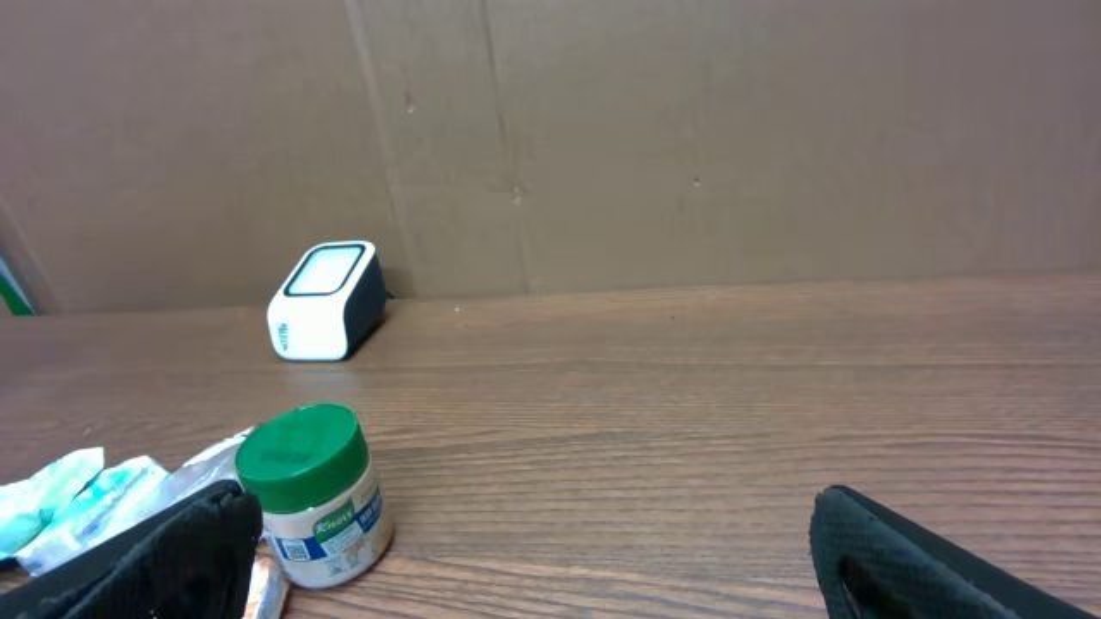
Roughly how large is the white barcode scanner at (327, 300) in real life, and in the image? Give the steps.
True size ≈ 11.6 cm
Edges: (272, 300), (384, 300)
Size in the image = 384 - 272 = 112 px
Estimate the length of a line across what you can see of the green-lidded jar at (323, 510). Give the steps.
True size ≈ 9.9 cm
Edges: (285, 415), (350, 578)
Size in the image = √((350 - 285)² + (578 - 415)²) = 175 px
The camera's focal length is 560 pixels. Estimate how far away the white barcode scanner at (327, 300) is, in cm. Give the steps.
Distance = focal length · true size / size in the image = 560 · 11.6 / 112 = 58.0 cm
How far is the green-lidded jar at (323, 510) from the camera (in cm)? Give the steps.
Distance = focal length · true size / size in the image = 560 · 9.9 / 175 = 31.7 cm
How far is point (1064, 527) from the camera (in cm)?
28.6
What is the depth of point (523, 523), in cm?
33.9
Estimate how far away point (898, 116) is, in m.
0.497
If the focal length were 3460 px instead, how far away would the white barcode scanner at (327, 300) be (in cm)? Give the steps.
Distance = focal length · true size / size in the image = 3460 · 11.6 / 112 = 358.4 cm
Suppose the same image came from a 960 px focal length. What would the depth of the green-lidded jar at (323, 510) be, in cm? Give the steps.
Distance = focal length · true size / size in the image = 960 · 9.9 / 175 = 54.3 cm
